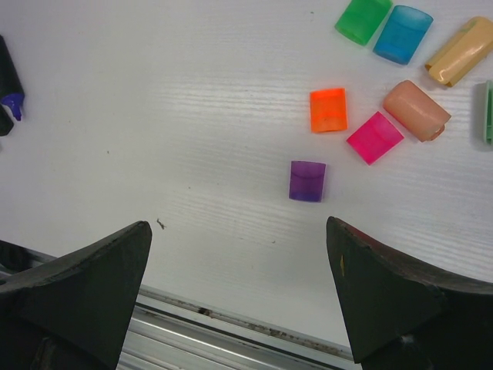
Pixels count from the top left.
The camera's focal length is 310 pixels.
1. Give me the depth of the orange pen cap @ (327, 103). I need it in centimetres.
around 22.3 cm
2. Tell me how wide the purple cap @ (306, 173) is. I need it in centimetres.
around 2.5 cm
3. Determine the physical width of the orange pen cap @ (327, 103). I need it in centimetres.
around 2.5 cm
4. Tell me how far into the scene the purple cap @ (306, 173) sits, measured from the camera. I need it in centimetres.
around 23.5 cm
